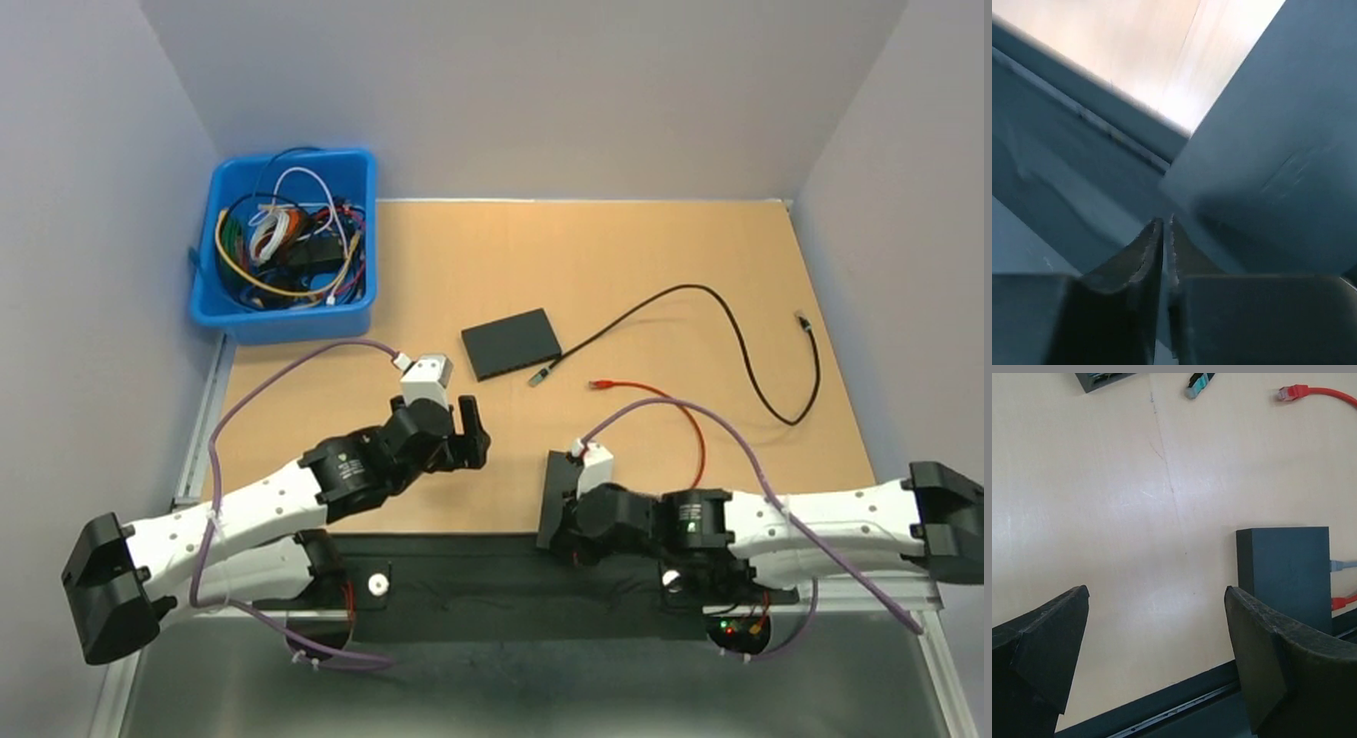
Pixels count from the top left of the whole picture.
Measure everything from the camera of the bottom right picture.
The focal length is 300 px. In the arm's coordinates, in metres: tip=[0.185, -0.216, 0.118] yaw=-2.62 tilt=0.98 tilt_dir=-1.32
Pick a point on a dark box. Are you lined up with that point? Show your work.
Dark box: at (1284, 571)
Where the gripper would land if lowered straight down: (1114, 583)
Error right in the image ~ 0.159 m
Error up in the image ~ 0.009 m
Image right, in the arm's axes = (cos(yaw), sin(yaw)) = (cos(-2.62), sin(-2.62)) = (-0.867, -0.498)
Image up, in the arm's axes = (-sin(yaw), cos(yaw)) = (0.498, -0.867)
Move = error right * image right + error up * image up = 0.159 * (-0.867, -0.498) + 0.009 * (0.498, -0.867) = (-0.133, -0.087) m
Goal = tip + move = (0.185, -0.216) + (-0.133, -0.087) = (0.052, -0.303) m
Length of the move = sqrt((-0.133)**2 + (-0.087)**2) = 0.159 m
Lined up (within 0.02 m)? 0.159 >= 0.02, so no
